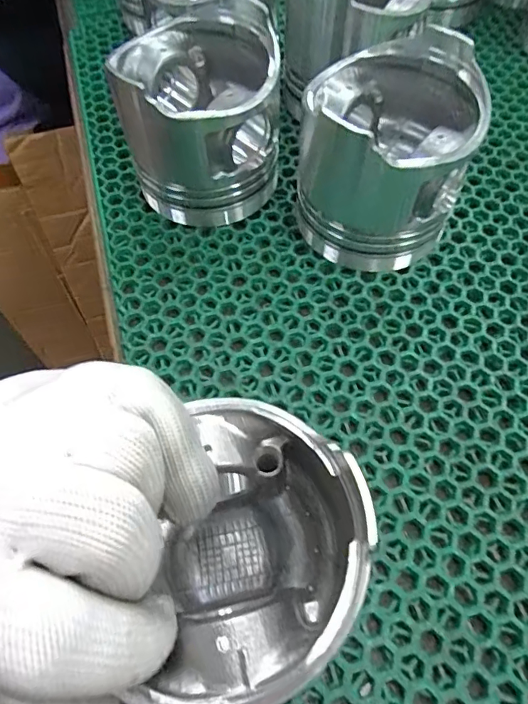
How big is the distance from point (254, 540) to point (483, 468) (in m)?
0.11

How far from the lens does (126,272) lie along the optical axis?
0.930ft

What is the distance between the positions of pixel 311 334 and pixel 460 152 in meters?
0.11

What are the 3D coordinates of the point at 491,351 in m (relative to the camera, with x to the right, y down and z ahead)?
(0.121, 0.000, 0.254)

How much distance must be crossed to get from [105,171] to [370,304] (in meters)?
0.20

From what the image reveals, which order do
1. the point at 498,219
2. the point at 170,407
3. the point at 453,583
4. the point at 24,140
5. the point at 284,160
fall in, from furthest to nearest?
the point at 24,140
the point at 284,160
the point at 498,219
the point at 453,583
the point at 170,407

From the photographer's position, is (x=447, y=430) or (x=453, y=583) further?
(x=447, y=430)

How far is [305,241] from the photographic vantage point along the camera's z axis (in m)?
0.29

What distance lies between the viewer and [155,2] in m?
0.30

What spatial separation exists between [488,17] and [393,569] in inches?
17.33

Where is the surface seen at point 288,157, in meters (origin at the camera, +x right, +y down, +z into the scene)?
(0.017, -0.133, 0.329)

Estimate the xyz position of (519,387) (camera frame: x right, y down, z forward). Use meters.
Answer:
(0.130, 0.018, 0.243)

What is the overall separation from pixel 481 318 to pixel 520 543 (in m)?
0.12

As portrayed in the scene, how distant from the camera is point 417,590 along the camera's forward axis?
20.1cm

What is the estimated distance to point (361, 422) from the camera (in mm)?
238

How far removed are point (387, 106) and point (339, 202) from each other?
0.210 ft

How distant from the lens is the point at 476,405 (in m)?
0.24

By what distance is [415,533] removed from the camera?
0.22 m

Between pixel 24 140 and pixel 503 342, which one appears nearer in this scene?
pixel 503 342

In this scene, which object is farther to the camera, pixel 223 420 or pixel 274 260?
pixel 274 260

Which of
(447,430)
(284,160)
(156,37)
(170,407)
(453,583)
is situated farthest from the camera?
(284,160)

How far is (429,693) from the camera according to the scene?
18.6 cm

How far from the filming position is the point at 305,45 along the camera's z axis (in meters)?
0.31
